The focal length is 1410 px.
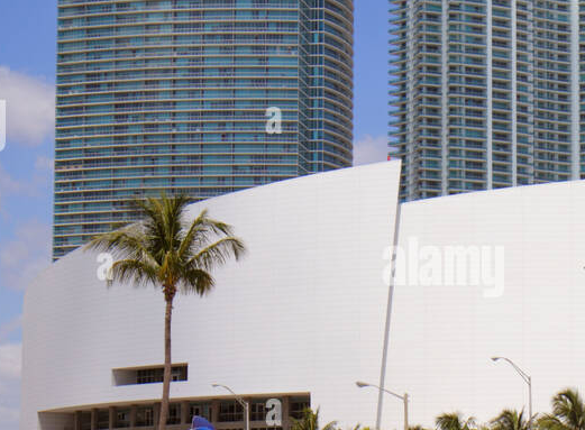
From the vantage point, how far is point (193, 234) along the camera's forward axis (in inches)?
2374

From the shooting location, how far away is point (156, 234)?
199 feet

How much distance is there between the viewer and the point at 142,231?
63816 millimetres

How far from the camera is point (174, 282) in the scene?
197 feet

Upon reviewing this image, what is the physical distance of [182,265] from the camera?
59.4 meters
